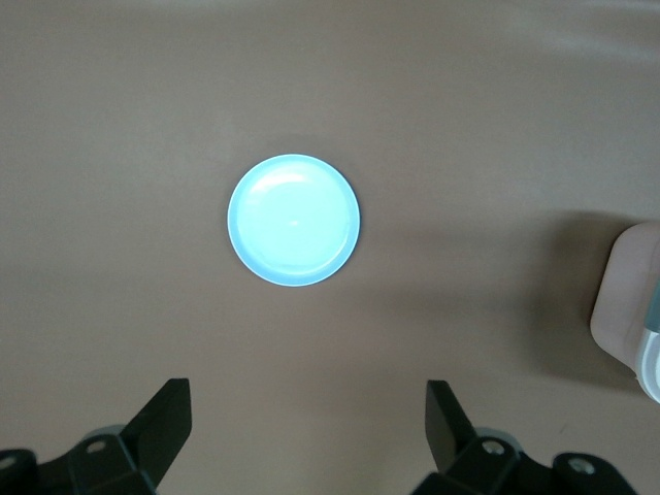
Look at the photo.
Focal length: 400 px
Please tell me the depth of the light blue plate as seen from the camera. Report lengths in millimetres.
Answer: Approximately 573 mm.
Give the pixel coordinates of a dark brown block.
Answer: Dark brown block not visible.
